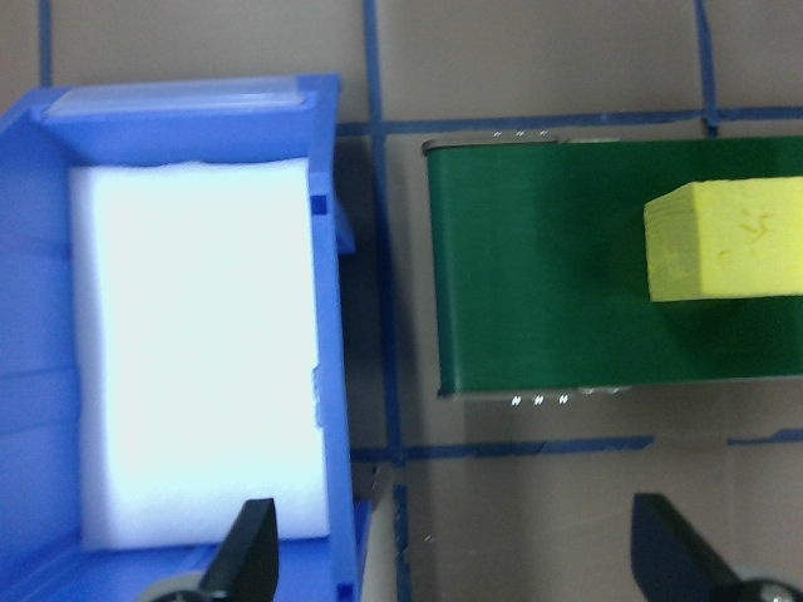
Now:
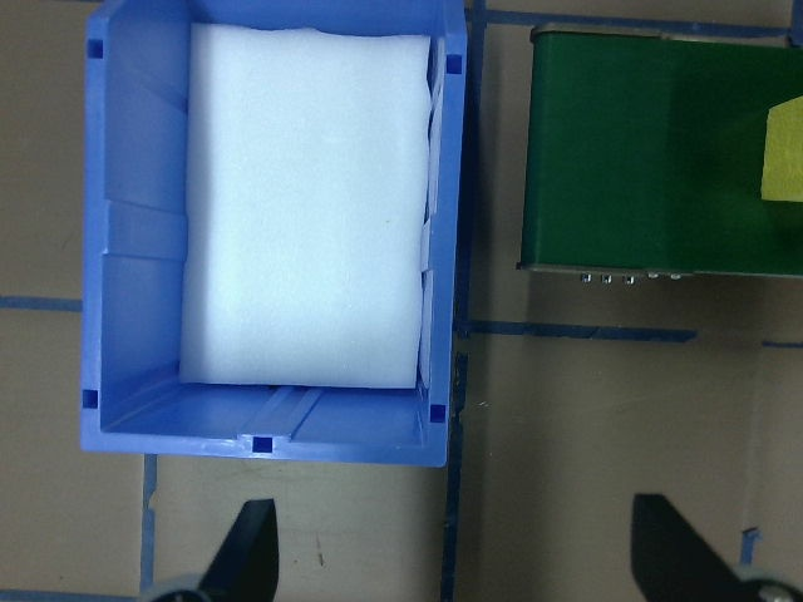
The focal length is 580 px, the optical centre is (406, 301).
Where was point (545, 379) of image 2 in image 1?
[494, 504]
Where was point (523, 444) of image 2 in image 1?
[478, 579]
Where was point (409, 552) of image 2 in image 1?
out of view
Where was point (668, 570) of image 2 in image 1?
on the gripper
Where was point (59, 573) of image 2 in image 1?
out of view
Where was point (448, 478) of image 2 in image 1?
out of view
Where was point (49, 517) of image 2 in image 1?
out of view
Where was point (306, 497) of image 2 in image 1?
out of view
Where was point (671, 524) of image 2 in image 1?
on the gripper
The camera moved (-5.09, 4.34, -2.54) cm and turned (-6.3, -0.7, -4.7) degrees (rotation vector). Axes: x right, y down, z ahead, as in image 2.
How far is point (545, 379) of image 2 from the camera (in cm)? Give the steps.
In image 1: (494, 504)
Lens distortion: small
Corrected for the turn = (494, 504) rotated by (6.3, 0.7, 4.7) degrees = (484, 442)
Shift in y = 442 - 379 = 63 px
Pixels from centre = 442 - 301 = 141 px
Depth = (focal length * move down - pixels from centre * move ahead) / shift = (580 * 4.34 - 141 * (-2.54)) / 63 = (2517.2 - (-358.14)) / 63 = 2875.34 / 63 = 45.6 cm
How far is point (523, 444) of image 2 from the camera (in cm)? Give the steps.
In image 1: (478, 579)
Lens distortion: small
Corrected for the turn = (478, 579) rotated by (6.3, 0.7, 4.7) degrees = (462, 510)
Shift in y = 510 - 444 = 66 px
Pixels from centre = 510 - 301 = 209 px
Depth = (focal length * move down - pixels from centre * move ahead) / shift = (580 * 4.34 - 209 * (-2.54)) / 66 = (2517.2 - (-530.86)) / 66 = 3048.06 / 66 = 46.2 cm
